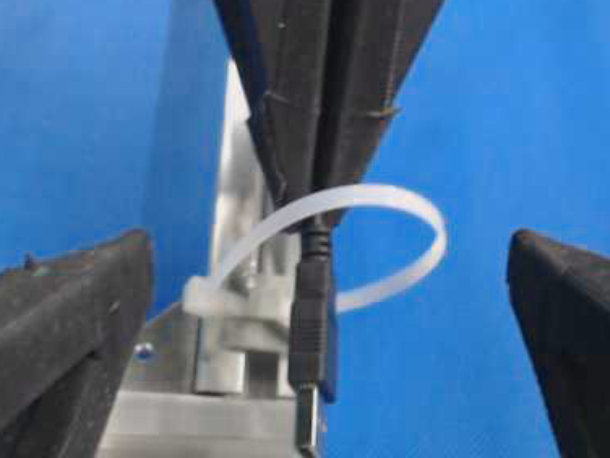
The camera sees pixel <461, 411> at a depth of 10.6 inches.
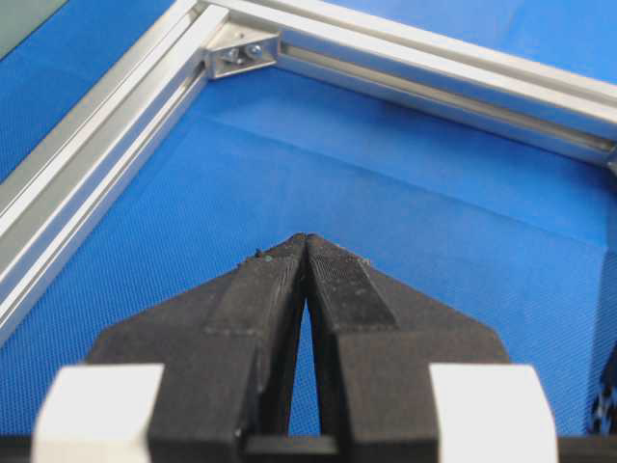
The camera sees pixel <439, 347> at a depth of 2.9 inches.
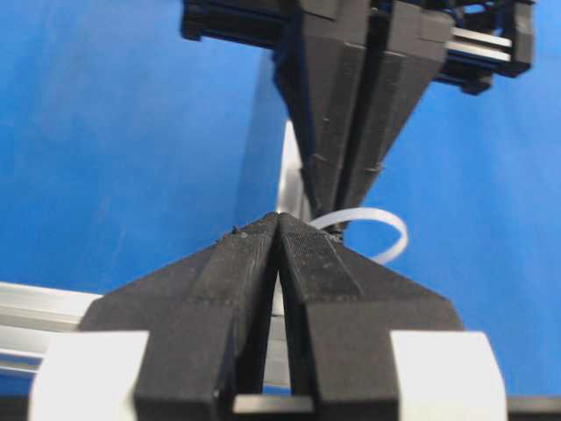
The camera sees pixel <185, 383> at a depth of 2.4 inches.
